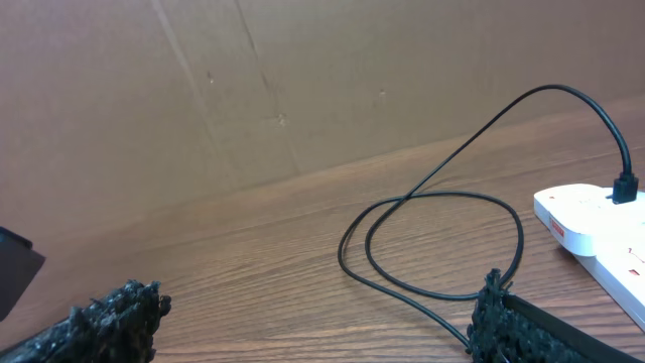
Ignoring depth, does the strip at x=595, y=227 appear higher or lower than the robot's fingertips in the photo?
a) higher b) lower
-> a) higher
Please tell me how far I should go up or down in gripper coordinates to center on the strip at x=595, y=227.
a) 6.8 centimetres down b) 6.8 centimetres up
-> a) 6.8 centimetres down
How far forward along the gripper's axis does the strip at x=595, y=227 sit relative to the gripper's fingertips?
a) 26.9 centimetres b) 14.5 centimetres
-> b) 14.5 centimetres
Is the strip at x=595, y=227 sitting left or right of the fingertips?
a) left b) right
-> b) right
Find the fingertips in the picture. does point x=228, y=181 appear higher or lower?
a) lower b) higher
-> b) higher
